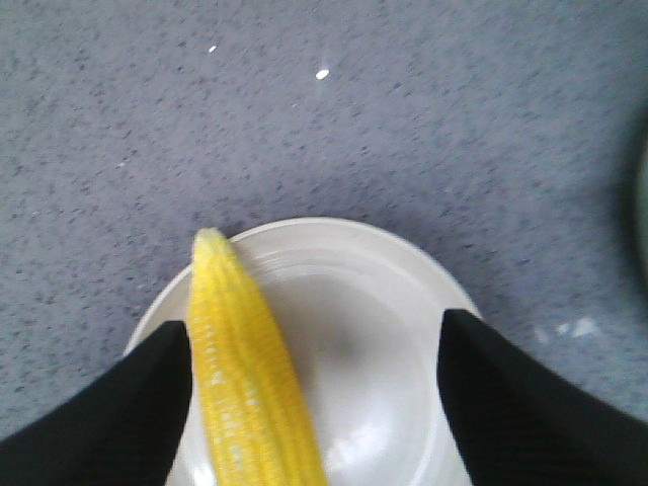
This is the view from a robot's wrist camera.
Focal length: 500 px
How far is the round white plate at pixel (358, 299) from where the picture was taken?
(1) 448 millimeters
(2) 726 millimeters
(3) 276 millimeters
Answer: (3) 276 millimeters
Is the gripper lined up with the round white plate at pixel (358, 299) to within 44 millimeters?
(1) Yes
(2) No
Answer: (2) No
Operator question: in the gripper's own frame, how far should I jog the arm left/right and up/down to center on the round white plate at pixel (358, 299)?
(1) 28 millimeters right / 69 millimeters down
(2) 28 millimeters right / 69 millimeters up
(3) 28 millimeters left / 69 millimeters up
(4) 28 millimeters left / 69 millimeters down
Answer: (1) 28 millimeters right / 69 millimeters down
